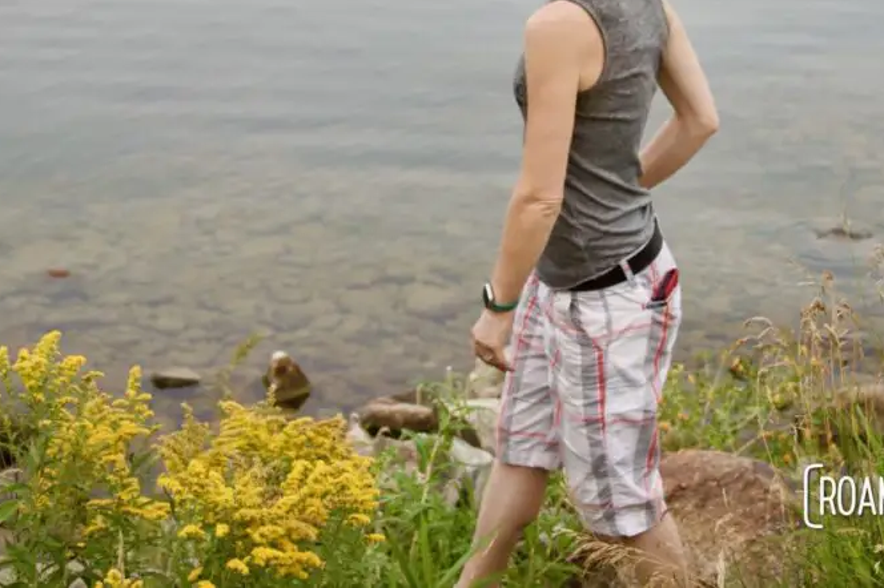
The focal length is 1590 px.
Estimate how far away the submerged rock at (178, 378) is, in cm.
832.0
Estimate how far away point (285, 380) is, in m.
8.211
